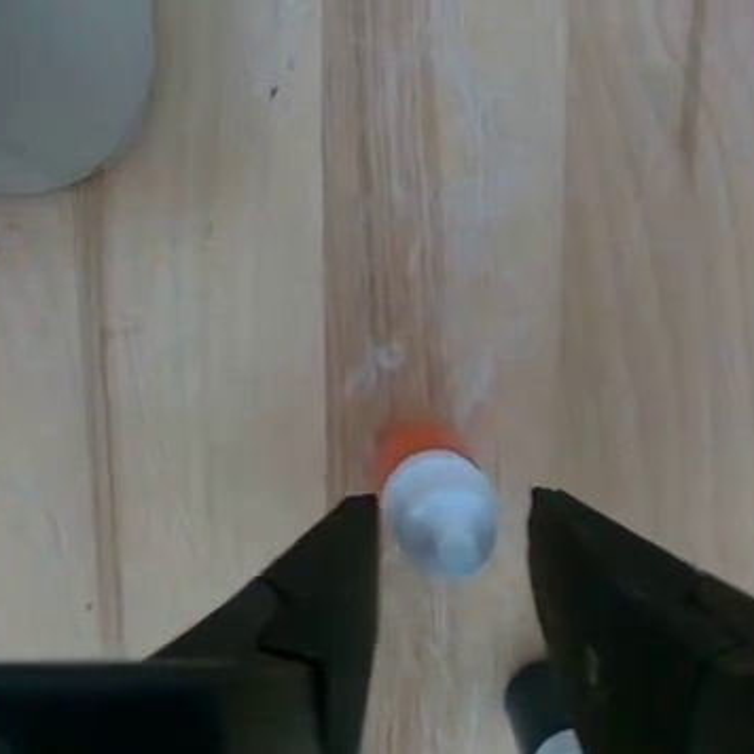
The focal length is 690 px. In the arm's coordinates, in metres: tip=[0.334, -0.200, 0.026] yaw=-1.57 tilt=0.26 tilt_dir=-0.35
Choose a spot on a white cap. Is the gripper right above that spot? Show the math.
White cap: at (437, 498)
Where the gripper would land: (448, 508)
Gap right in the image ≈ -0.003 m
Gap up in the image ≈ 0.004 m
Image right, in the arm's axes = (cos(yaw), sin(yaw)) = (cos(-1.57), sin(-1.57)) = (0.001, -1.000)
Image up, in the arm's axes = (-sin(yaw), cos(yaw)) = (1.000, 0.001)
Move = gap right × image right + gap up × image up = -0.003 × (0.001, -1.000) + 0.004 × (1.000, 0.001) = (0.004, 0.003) m
Goal = tip + move = (0.334, -0.200) + (0.004, 0.003) = (0.338, -0.197) m
Distance to move = √(0.004² + 0.003²) = 0.005 m
Lined up (within 0.02 m)? 0.005 < 0.02, so yes
